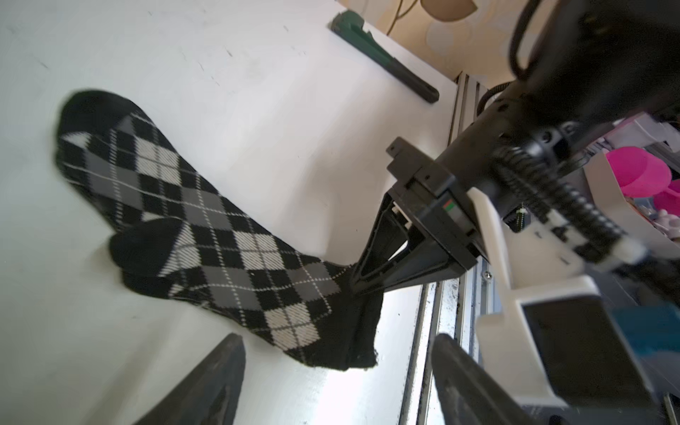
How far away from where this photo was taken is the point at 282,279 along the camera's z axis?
0.208m

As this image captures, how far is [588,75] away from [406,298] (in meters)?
0.211

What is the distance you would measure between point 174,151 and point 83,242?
94 millimetres

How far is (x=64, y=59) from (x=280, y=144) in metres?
0.217

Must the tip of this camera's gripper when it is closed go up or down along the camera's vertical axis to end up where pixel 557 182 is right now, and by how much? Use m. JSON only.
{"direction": "up", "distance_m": 0.062}

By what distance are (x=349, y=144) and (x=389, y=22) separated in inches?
14.94

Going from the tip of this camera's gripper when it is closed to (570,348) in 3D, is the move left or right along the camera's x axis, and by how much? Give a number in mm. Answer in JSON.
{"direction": "right", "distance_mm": 81}

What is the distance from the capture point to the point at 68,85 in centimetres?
22.5

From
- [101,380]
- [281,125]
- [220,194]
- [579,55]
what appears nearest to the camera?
[579,55]

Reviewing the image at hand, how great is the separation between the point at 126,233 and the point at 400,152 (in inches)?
8.05

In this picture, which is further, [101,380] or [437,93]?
[437,93]

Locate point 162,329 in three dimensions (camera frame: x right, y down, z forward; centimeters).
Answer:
(-13.0, 8.0, 17.3)

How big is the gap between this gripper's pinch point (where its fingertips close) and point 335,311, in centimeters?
10.2

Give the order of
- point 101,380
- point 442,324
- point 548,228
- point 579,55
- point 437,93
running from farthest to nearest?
point 437,93 → point 442,324 → point 101,380 → point 548,228 → point 579,55

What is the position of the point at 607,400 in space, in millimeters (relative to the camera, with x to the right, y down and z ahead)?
(82, 54, 73)

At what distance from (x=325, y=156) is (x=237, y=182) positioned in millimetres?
108

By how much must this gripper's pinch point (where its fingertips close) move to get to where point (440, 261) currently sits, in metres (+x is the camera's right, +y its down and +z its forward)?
(0.064, -0.022, 0.056)

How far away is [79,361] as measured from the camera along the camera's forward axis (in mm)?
153

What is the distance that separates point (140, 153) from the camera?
20.8 cm

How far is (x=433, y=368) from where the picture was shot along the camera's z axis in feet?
0.307

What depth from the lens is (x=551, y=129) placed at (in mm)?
130

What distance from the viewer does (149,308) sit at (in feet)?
0.576

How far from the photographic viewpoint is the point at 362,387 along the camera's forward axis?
20.2 cm

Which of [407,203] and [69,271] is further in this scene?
[69,271]

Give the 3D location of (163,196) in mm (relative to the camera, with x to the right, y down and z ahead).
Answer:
(-150, -13, 202)

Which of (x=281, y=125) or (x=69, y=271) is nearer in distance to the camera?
(x=69, y=271)

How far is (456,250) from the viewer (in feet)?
0.471
